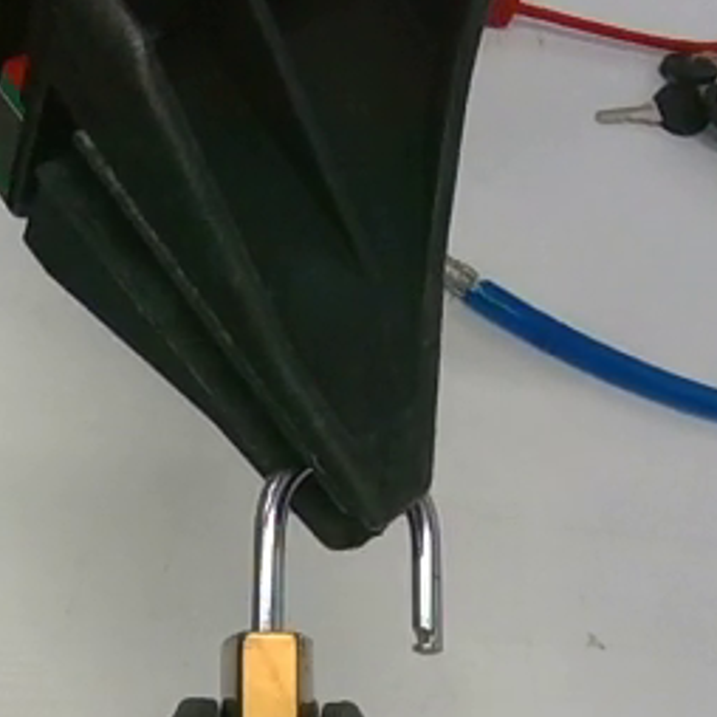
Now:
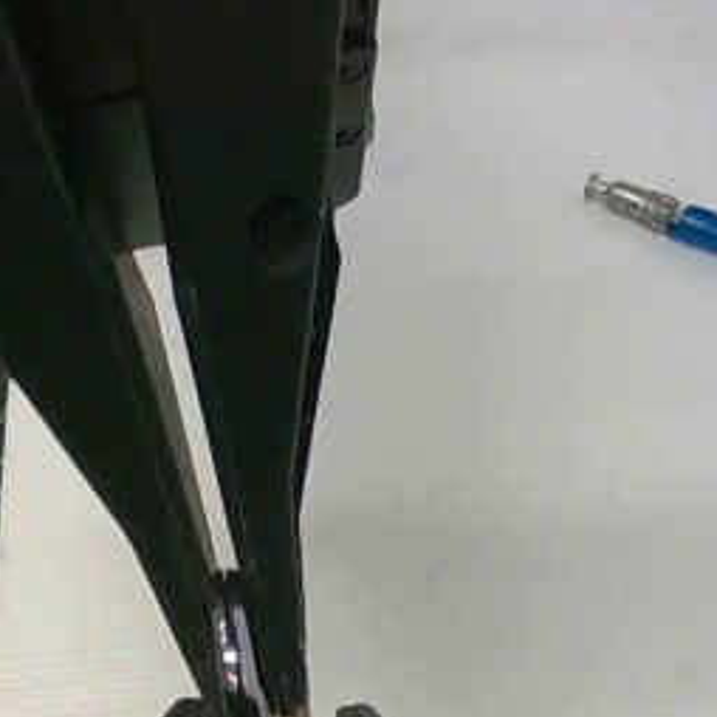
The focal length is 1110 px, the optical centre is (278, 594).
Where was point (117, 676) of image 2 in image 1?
out of view
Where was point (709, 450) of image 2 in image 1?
[479, 494]
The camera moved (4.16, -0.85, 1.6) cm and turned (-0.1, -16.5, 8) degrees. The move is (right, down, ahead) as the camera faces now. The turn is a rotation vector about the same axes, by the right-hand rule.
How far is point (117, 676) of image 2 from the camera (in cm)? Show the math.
Match in image 1: out of view, so can't triangulate
Estimated depth ≈ 32.5 cm
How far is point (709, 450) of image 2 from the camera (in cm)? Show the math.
Match in image 1: (479, 494)
Lens distortion: small
Corrected for the turn = (479, 494) rotated by (0.1, 16.5, -8) degrees = (818, 428)
Shift in x = 818 − 709 = 109 px
Pixels from centre = 818 − 278 = 540 px
Depth = (focal length × move right − pixels from centre × move ahead) ÷ shift = (1110 × 4.16 − 540 × 1.6) ÷ 109 = (4617.6 − 864) ÷ 109 = 3753.6 ÷ 109 = 34.4 cm
